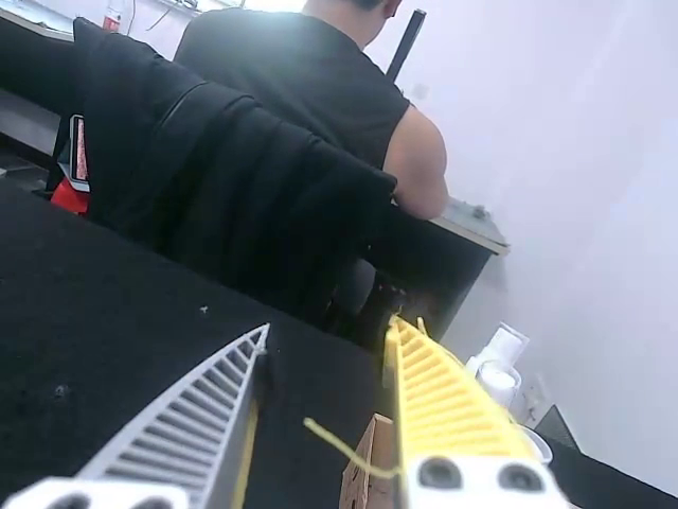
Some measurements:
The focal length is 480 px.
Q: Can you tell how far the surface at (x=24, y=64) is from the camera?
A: 1.86 m
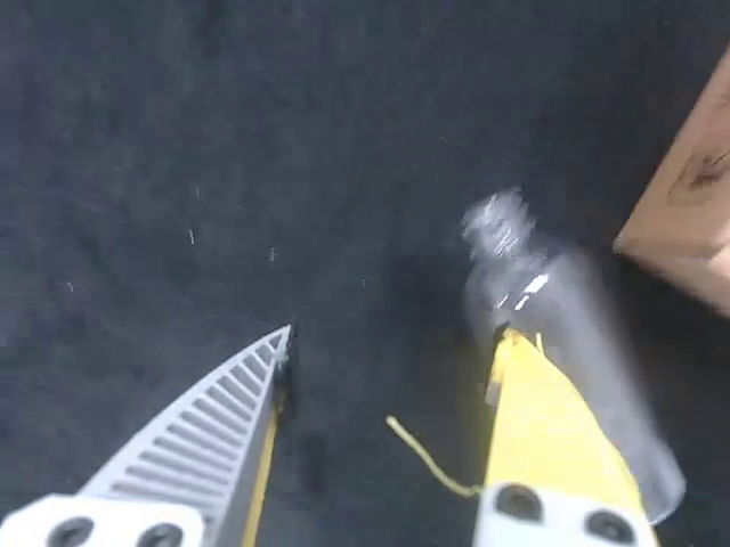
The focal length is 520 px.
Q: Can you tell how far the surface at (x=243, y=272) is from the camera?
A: 0.18 m
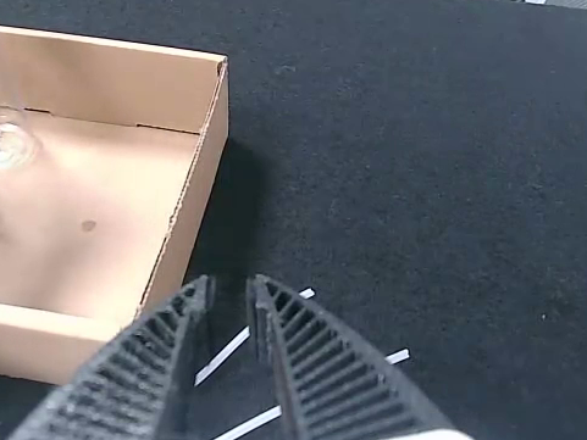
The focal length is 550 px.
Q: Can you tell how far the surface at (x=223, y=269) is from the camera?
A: 0.24 m
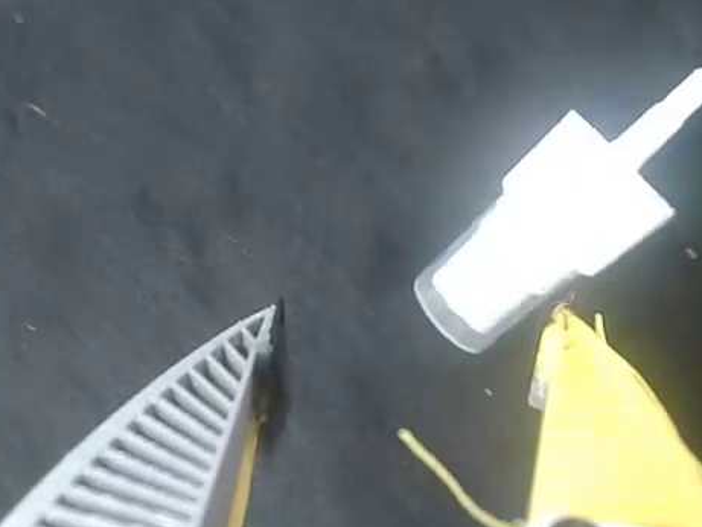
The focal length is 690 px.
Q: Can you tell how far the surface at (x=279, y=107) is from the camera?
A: 0.14 m
